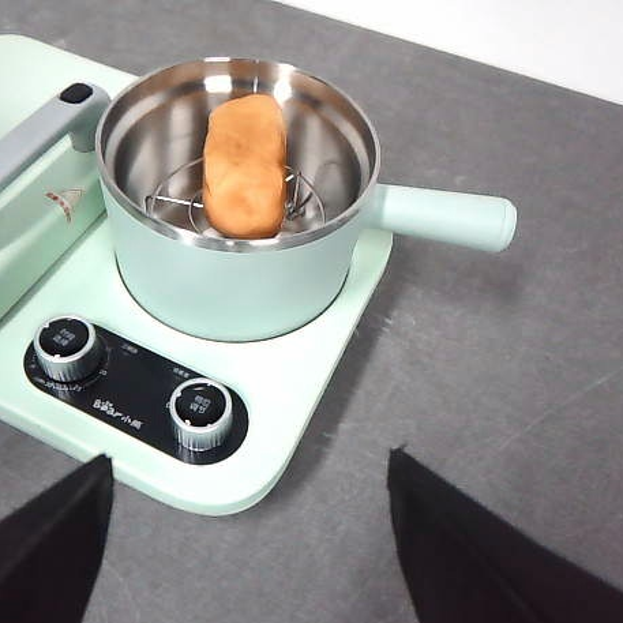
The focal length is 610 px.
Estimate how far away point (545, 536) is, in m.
0.364
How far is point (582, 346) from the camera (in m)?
0.448
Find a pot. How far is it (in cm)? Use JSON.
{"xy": [216, 286], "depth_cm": 32.4}
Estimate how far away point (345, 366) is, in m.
0.428
